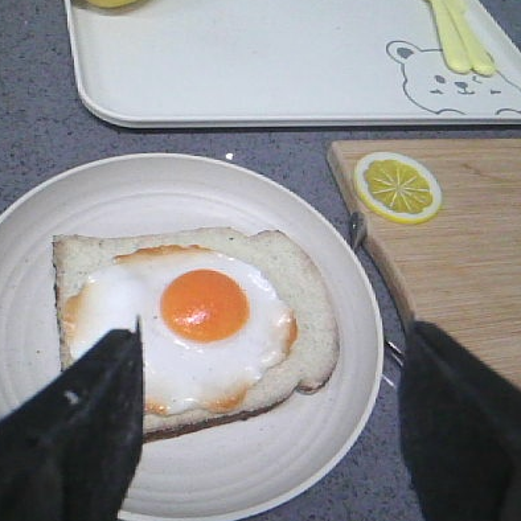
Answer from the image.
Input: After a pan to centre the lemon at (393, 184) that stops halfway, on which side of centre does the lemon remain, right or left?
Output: Right
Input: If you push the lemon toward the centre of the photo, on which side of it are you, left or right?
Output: Right
